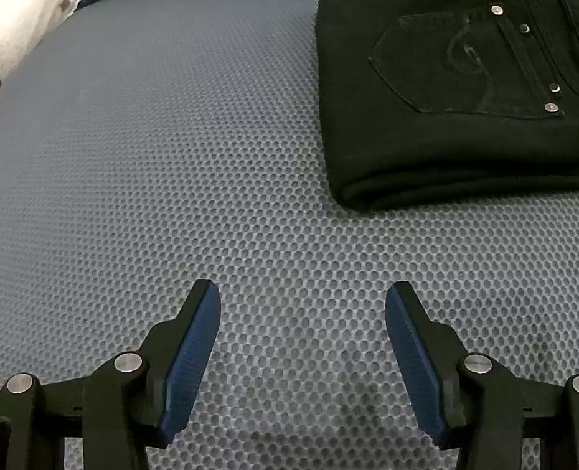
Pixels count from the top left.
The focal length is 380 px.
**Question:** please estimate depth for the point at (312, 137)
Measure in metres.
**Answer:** 0.254 m

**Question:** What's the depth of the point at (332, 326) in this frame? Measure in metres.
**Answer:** 0.189 m

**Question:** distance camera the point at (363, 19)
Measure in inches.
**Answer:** 10.4 in

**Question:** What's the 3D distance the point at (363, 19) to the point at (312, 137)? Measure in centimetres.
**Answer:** 11.2 cm

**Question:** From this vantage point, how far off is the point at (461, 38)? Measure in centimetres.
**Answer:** 24.7 cm

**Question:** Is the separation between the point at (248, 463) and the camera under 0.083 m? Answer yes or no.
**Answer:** no

